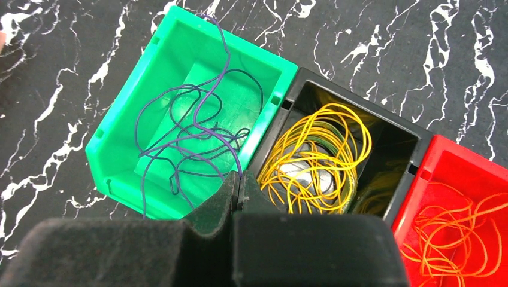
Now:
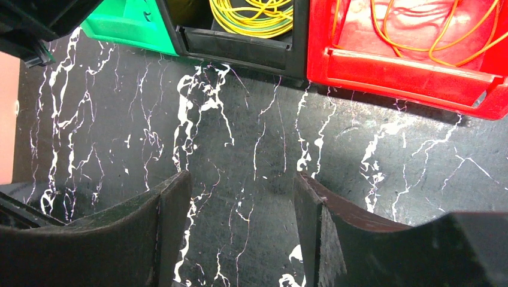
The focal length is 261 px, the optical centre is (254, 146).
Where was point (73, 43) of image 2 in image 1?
[56, 162]
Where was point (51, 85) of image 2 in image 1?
[4, 199]
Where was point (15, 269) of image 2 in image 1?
on the gripper
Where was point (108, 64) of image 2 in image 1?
[102, 204]
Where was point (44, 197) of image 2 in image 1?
out of view
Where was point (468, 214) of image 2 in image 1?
on the gripper
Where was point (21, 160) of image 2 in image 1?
out of view
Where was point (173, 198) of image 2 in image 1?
on the gripper
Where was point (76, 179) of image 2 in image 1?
out of view
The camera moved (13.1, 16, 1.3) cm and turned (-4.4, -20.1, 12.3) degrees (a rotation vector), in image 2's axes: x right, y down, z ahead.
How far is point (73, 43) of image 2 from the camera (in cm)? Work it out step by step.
Match in image 1: (56, 162)
Lens distortion: small
With the camera's turn undone = (56, 162) rotated by (4.4, 20.1, -12.3) degrees = (178, 167)
Parallax in y = 167 - 43 = 124 px
Pixels from centre = 167 - 146 = 21 px
Depth = (focal length * move down - pixels from centre * move ahead) / parallax = (261 * 16 - 21 * 1.3) / 124 = (4176 - 27.3) / 124 = 4148.7 / 124 = 33.5 cm
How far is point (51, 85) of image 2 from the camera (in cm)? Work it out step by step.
Match in image 1: (4, 199)
Lens distortion: small
With the camera's turn undone = (4, 199) rotated by (4.4, 20.1, -12.3) degrees = (152, 202)
Parallax in y = 202 - 85 = 117 px
Pixels from centre = 202 - 146 = 56 px
Depth = (focal length * move down - pixels from centre * move ahead) / parallax = (261 * 16 - 56 * 1.3) / 117 = (4176 - 72.8) / 117 = 4103.2 / 117 = 35.1 cm
